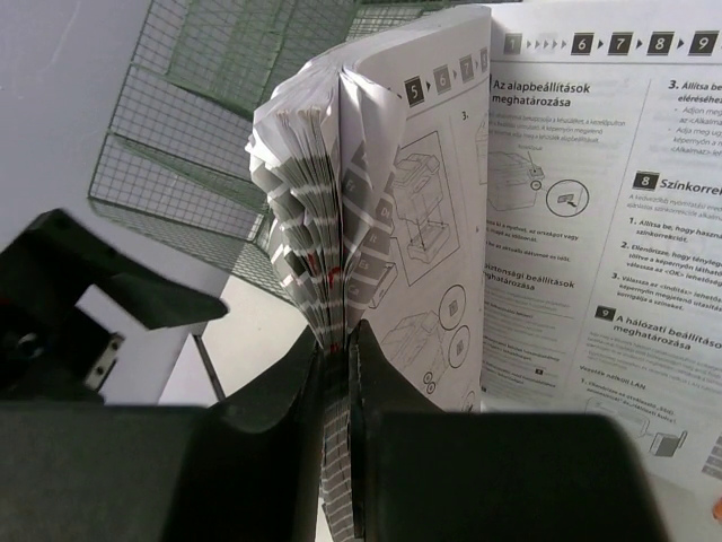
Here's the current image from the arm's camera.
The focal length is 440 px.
**The surface at 619,229 is how far from the camera? Roughly is fine. Say it as you would aloud.**
two hundred forty-two millimetres

**From the camera, how far is the surface at 228,331? Roughly is fine. Say it as you would aloud.**
seven hundred fifty-five millimetres

**Checking: how far is the surface at 619,229 from the surface at 257,382? Roughly is fine. Say it as you would aloud.**
two hundred twenty-nine millimetres

**Along the viewing direction, how far away is the surface at 257,382? Roughly is fine. Say it as you would aloud.**
ninety-one millimetres

**closer one? the surface at 342,346 / the surface at 288,320**
the surface at 342,346

**Guess how far the surface at 235,368 is from the lens. Roughly is fine. Say it as you would aloud.**
seven hundred eleven millimetres

